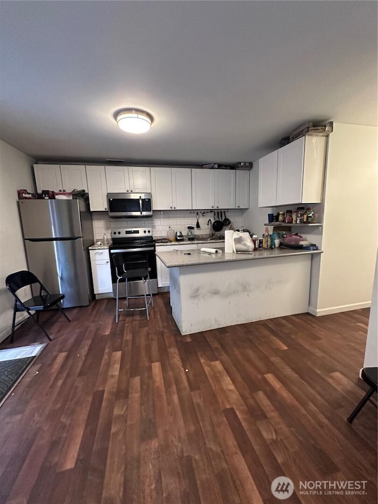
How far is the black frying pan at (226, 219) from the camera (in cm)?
433.2
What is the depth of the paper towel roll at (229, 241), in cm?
253.4
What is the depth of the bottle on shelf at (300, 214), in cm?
264.1
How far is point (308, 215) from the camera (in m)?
2.52
